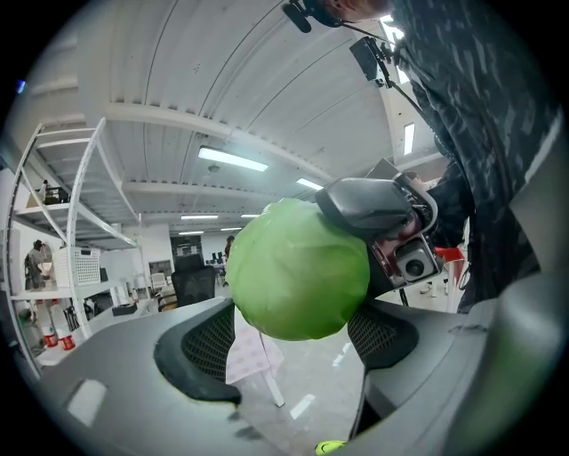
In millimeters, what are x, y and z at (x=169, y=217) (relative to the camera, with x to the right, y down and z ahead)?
(-4123, -351, 3843)

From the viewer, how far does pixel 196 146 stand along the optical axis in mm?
1752

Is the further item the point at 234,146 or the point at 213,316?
the point at 234,146

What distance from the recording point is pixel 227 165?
250.2 cm

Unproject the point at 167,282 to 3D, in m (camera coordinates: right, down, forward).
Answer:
(-4.597, 2.136, 3.968)

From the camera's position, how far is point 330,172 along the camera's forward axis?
355.7 centimetres

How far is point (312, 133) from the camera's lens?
2.041m

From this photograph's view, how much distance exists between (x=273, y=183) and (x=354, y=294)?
3914 mm

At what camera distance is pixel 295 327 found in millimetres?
78

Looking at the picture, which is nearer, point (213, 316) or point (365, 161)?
point (213, 316)

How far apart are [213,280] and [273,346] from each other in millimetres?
998

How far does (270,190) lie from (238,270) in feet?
13.920

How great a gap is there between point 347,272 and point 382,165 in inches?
5.22

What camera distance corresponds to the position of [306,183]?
332.5 centimetres

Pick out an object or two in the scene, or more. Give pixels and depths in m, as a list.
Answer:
- cabbage [297,267]: 0.076 m

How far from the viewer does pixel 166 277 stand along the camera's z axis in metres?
4.013

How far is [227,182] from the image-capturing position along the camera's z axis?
3142mm
